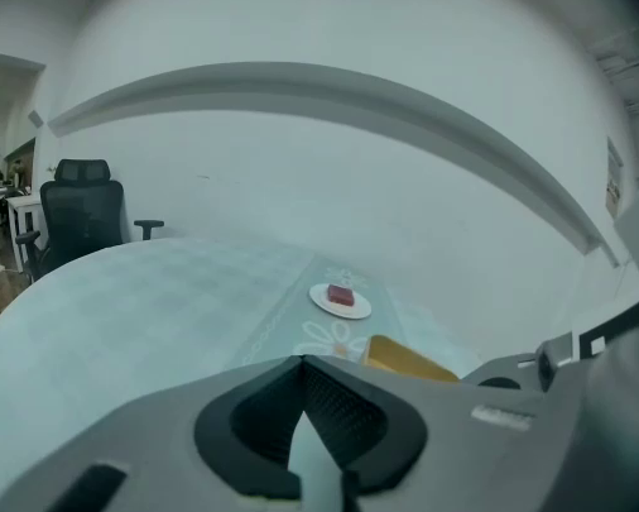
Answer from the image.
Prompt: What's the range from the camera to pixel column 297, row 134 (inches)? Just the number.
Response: 30.1

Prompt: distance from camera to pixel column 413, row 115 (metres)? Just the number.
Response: 0.725

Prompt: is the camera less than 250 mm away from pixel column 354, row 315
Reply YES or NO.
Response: NO

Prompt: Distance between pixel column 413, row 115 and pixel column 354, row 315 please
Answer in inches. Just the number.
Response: 35.2

